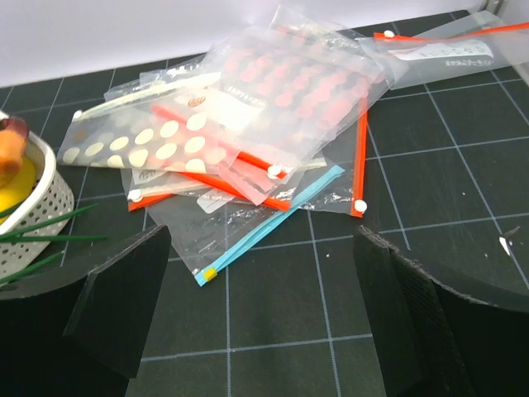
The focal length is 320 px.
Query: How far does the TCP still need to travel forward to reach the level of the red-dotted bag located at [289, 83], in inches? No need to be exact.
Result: 15 in forward.
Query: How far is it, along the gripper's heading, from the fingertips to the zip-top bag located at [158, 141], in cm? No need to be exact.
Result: Estimated 27 cm.
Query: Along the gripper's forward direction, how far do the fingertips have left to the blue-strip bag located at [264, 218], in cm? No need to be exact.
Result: The blue-strip bag located at [264, 218]: 15 cm.
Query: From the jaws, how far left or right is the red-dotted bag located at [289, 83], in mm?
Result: 38 mm to the right, approximately.
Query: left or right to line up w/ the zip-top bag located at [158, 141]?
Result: It's left for the zip-top bag located at [158, 141].
